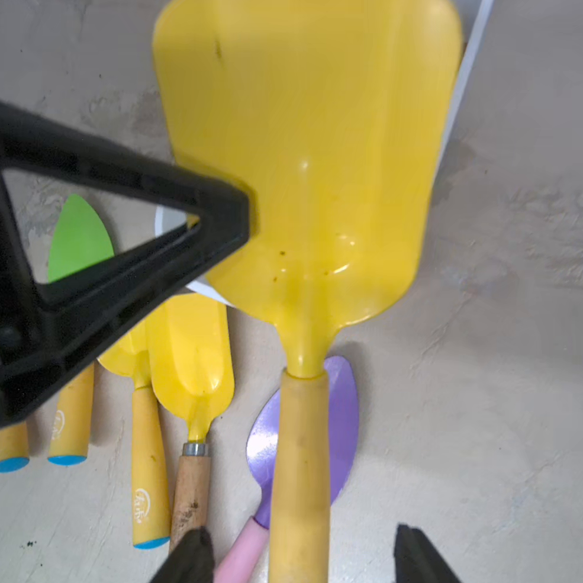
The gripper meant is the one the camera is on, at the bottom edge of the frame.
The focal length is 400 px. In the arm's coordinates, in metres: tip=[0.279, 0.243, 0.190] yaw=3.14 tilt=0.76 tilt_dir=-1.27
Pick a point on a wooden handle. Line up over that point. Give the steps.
Wooden handle: at (301, 488)
Spot straight below the gripper: (336, 522)
Gap right in the picture: about -0.010 m
Gap up in the picture: about 0.010 m
Picture right, in the arm's axes = (cos(yaw), sin(yaw)) = (cos(3.14), sin(3.14)) = (-1.000, 0.002)
Picture up, in the arm's axes = (-sin(yaw), cos(yaw)) = (-0.002, -1.000)
Move = gap right * picture right + gap up * picture up = -0.010 * (-1.000, 0.002) + 0.010 * (-0.002, -1.000) = (0.010, -0.010) m
Target = tip + move = (0.279, 0.243) + (0.010, -0.010) = (0.289, 0.233) m
Length of the move = sqrt(0.010^2 + (-0.010)^2) = 0.014 m
Lined up already (within 0.02 m)? 0.014 < 0.02, so yes
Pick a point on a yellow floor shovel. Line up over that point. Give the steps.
Yellow floor shovel: at (305, 81)
Spot straight below the gripper: (336, 522)
Gap right in the picture: about 0.005 m, after correcting for the viewing angle (in raw pixels, the point is left of the landing spot)
Gap up in the picture: about 0.114 m
Picture right, in the arm's axes = (cos(yaw), sin(yaw)) = (cos(3.14), sin(3.14)) = (-1.000, 0.002)
Picture up, in the arm's axes = (-sin(yaw), cos(yaw)) = (-0.002, -1.000)
Move = gap right * picture right + gap up * picture up = 0.005 * (-1.000, 0.002) + 0.114 * (-0.002, -1.000) = (-0.005, -0.114) m
Target = tip + move = (0.279, 0.243) + (-0.005, -0.114) = (0.274, 0.129) m
Length of the move = sqrt((-0.005)^2 + (-0.114)^2) = 0.114 m
Lined up already (within 0.02 m)? 0.114 >= 0.02, so no
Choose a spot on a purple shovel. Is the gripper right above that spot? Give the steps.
Purple shovel: at (234, 572)
Spot straight below the gripper: (336, 522)
Gap right in the picture: about -0.091 m
Gap up in the picture: about -0.052 m
Picture right, in the arm's axes = (cos(yaw), sin(yaw)) = (cos(3.14), sin(3.14)) = (-1.000, 0.002)
Picture up, in the arm's axes = (-sin(yaw), cos(yaw)) = (-0.002, -1.000)
Move = gap right * picture right + gap up * picture up = -0.091 * (-1.000, 0.002) + (-0.052) * (-0.002, -1.000) = (0.091, 0.052) m
Target = tip + move = (0.279, 0.243) + (0.091, 0.052) = (0.370, 0.295) m
Length of the move = sqrt(0.091^2 + 0.052^2) = 0.105 m
Lined up (within 0.02 m)? 0.105 >= 0.02, so no
